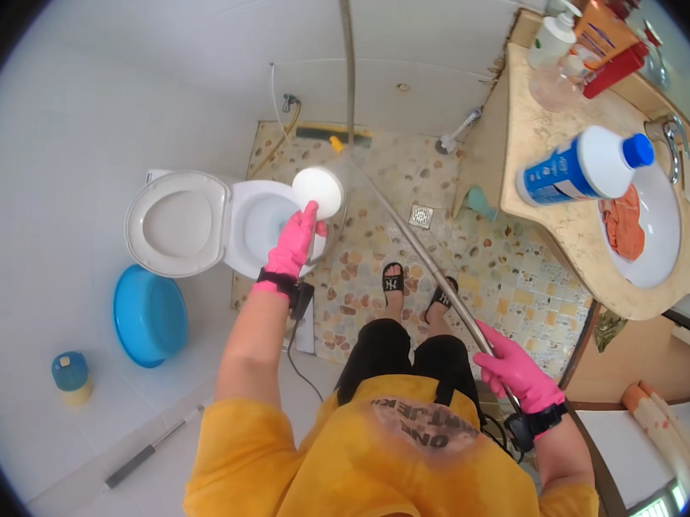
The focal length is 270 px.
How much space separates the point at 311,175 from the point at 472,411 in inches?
19.19

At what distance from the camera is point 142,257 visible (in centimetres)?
63.6

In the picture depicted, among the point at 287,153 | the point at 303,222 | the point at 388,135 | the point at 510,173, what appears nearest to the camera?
the point at 510,173

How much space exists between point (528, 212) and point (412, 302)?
2.874ft

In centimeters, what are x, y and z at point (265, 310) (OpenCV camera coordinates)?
(-12.2, 7.8, 38.6)

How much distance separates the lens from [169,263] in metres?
0.736

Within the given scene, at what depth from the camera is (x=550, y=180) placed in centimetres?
23.8

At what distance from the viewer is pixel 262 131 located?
1.275 metres

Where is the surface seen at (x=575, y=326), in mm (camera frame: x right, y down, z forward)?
(1212, 341, 962)

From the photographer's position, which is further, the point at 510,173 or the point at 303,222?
the point at 303,222

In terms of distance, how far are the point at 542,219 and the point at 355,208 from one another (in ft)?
3.000

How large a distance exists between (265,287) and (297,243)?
10.0cm

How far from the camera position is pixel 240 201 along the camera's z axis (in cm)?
94.8

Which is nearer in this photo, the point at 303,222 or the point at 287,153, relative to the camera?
the point at 303,222

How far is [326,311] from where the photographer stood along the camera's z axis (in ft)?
4.268

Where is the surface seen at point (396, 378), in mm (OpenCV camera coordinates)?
(92, 215, 434)

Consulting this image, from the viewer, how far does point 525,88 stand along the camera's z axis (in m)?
0.319

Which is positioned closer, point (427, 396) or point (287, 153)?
point (427, 396)

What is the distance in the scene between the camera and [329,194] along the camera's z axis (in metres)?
0.440

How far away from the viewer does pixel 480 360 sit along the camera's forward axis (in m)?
0.361

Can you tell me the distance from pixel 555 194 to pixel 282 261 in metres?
0.426

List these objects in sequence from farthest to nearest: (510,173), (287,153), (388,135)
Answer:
(287,153) → (388,135) → (510,173)

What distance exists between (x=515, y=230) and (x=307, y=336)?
1.151 metres
